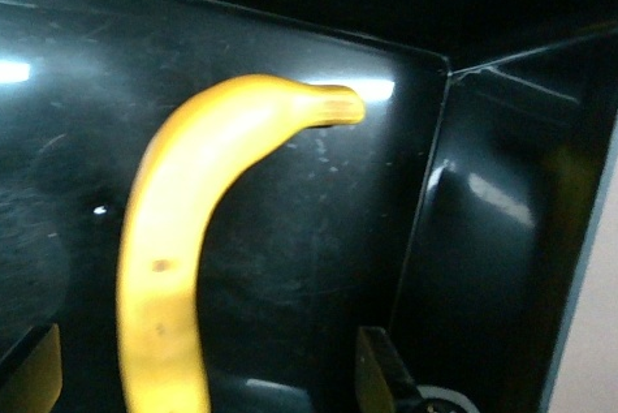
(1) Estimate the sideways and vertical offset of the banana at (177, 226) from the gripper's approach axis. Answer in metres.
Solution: left by 0.014 m; up by 0.035 m
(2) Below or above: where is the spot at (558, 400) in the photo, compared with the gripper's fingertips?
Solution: below
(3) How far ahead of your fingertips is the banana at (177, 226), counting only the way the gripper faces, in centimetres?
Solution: 3.9 cm
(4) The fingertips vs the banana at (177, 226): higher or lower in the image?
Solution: lower
